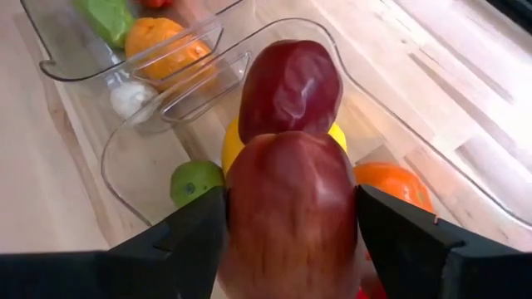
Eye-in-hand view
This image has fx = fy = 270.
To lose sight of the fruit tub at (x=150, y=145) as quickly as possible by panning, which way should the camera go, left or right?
Right

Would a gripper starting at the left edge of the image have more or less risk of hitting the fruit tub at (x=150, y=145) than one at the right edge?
More

